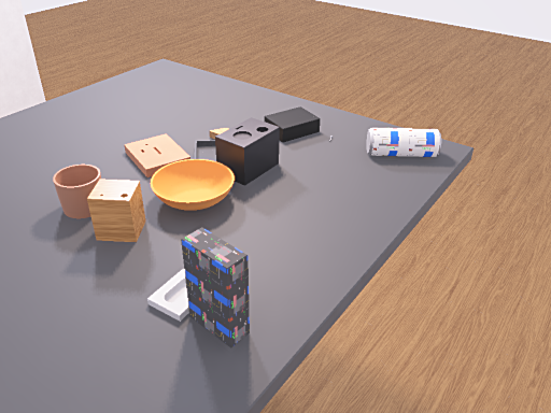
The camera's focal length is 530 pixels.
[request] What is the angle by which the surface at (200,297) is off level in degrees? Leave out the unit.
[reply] 90
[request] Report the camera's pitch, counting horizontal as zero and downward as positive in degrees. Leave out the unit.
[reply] 34
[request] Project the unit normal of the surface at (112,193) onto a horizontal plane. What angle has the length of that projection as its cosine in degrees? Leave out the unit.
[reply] 90
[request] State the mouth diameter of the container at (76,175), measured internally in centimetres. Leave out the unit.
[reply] 6.5
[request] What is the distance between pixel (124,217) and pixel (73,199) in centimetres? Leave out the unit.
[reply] 10.8
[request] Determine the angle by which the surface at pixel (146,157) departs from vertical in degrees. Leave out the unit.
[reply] 89
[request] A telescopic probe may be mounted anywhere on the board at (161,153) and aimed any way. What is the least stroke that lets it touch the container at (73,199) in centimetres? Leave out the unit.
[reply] 9.3
